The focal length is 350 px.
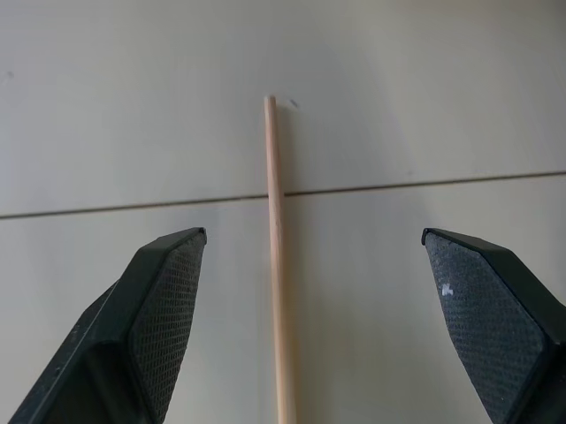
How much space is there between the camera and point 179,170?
0.430 ft

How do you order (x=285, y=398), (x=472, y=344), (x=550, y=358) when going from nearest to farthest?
1. (x=550, y=358)
2. (x=472, y=344)
3. (x=285, y=398)

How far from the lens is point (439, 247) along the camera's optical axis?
96 mm

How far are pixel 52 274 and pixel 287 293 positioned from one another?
3.13 inches

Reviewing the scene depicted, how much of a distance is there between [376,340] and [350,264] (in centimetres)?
2.8

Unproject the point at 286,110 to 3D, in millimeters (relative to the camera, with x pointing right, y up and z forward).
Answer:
(1, 42, 145)

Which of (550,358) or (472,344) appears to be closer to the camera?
(550,358)

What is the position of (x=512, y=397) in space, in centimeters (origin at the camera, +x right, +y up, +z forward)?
(4.2, -3.5, 6.4)

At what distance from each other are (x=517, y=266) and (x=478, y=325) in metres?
0.015

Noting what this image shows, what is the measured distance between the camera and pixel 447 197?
147 millimetres

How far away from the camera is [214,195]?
0.130 m

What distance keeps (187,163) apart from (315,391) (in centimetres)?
9.3

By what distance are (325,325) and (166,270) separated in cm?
7.0

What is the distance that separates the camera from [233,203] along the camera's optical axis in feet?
0.426

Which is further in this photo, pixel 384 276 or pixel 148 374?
pixel 384 276

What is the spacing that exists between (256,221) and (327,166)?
0.120 feet

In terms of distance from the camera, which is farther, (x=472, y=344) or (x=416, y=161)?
(x=416, y=161)

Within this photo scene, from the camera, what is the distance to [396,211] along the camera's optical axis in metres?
0.140

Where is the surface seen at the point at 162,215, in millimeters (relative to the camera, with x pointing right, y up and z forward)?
(-44, -1, 126)

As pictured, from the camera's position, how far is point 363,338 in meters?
0.124

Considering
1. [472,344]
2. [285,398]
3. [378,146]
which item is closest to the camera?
[472,344]

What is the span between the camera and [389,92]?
15.6 centimetres

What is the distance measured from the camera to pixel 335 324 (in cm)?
12.4
